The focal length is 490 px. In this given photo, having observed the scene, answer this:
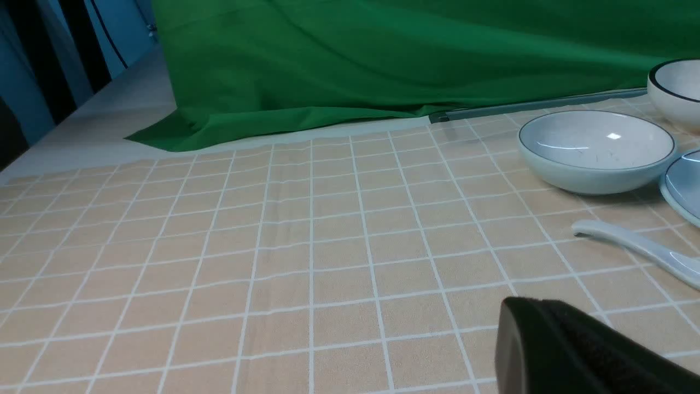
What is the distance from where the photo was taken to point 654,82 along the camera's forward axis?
50.2 cm

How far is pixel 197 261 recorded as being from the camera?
41.6cm

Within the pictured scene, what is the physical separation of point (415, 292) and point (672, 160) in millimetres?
240

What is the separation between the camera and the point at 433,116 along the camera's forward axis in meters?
0.625

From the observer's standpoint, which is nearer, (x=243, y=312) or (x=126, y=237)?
(x=243, y=312)

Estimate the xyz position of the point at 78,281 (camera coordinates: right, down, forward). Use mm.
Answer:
(-224, 65, 408)

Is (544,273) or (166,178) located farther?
(166,178)

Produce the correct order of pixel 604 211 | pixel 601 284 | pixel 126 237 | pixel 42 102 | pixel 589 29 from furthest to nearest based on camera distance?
pixel 42 102 > pixel 589 29 > pixel 126 237 > pixel 604 211 > pixel 601 284

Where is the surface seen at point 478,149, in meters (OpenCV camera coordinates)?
(0.138, -0.058, 0.535)

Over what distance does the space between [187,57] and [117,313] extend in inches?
13.91

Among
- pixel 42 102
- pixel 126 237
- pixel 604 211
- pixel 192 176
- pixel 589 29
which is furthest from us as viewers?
pixel 42 102

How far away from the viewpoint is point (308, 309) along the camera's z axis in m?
0.353

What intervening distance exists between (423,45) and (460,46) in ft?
0.151

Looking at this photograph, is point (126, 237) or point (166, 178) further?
point (166, 178)

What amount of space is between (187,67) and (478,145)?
36.4 cm

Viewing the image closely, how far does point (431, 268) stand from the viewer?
0.377m

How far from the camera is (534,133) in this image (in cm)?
49.1

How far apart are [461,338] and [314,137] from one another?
0.358 metres

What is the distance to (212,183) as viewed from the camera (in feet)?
1.749

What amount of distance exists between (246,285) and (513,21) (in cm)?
45.1

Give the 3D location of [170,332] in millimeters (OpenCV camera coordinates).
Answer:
(-127, 91, 348)

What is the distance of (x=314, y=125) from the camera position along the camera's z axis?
63.2 cm

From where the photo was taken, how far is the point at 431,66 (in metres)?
0.615
